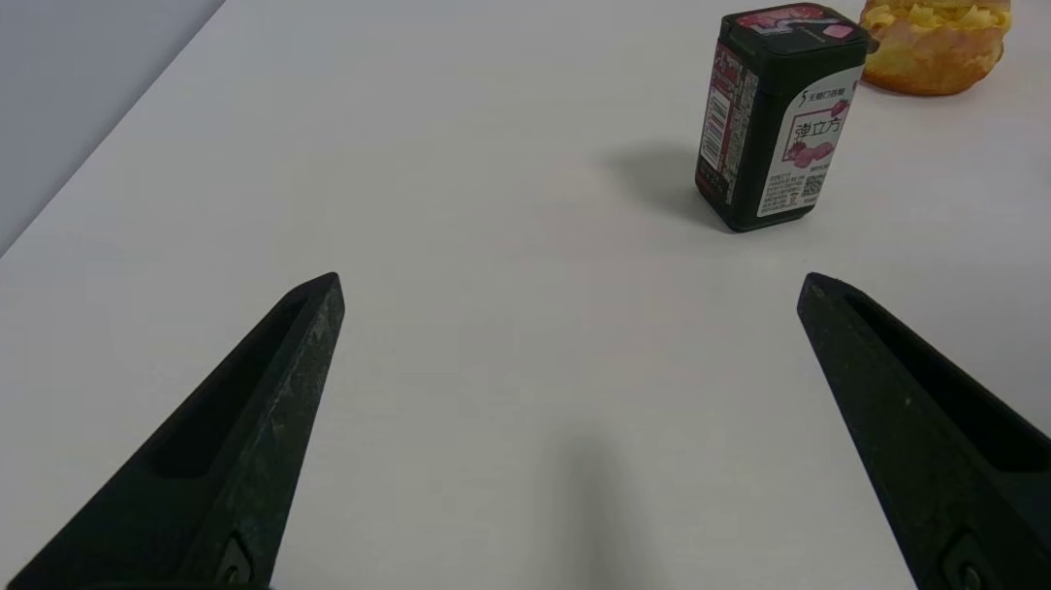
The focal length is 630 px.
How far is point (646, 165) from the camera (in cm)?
31.1
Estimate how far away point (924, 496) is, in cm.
8.5
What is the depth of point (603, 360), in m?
0.226
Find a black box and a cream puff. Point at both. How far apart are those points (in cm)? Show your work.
Black box: at (780, 114), depth ≈ 22.7 cm
Cream puff: at (937, 23), depth ≈ 32.0 cm
Offset across the image ≈ 14.3 cm
Depth offset = 32.0 − 22.7 = 9.3 cm
Straight-line distance = √(offset across the image² + depth offset²) = √(14.3² + 9.3²) = 17.1 cm
